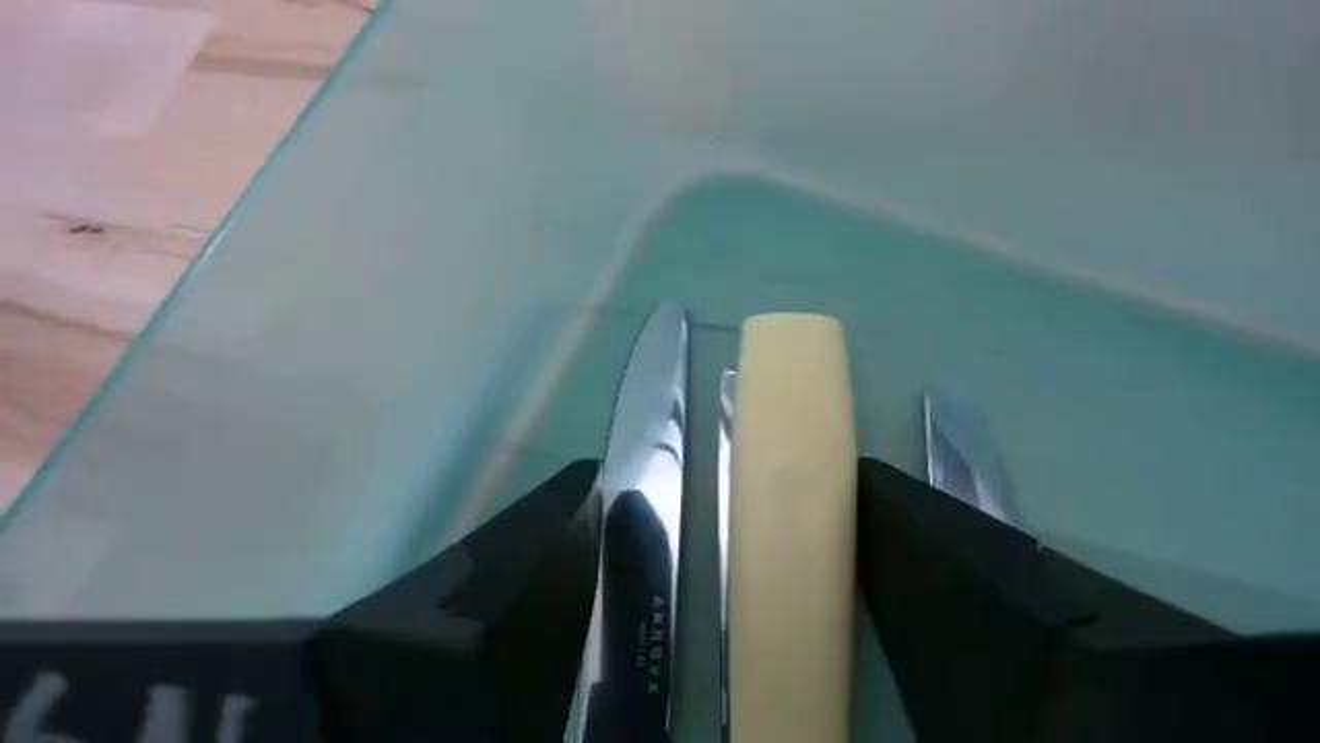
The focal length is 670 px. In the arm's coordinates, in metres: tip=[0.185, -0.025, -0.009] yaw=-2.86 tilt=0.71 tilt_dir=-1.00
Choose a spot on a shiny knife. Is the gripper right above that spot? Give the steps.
Shiny knife: at (644, 496)
Spot straight below the gripper: (733, 488)
Offset right in the image ~ -0.013 m
Offset up in the image ~ -0.001 m
Image right, in the arm's axes = (cos(yaw), sin(yaw)) = (cos(-2.86), sin(-2.86)) = (-0.961, -0.278)
Image up, in the arm's axes = (-sin(yaw), cos(yaw)) = (0.278, -0.961)
Move = offset right * image right + offset up * image up = -0.013 * (-0.961, -0.278) + (-0.001) * (0.278, -0.961) = (0.012, 0.005) m
Target = tip + move = (0.185, -0.025) + (0.012, 0.005) = (0.197, -0.020) m
Length of the move = sqrt(0.012**2 + 0.005**2) = 0.013 m
Lined up (within 0.02 m)? 0.013 < 0.02, so yes
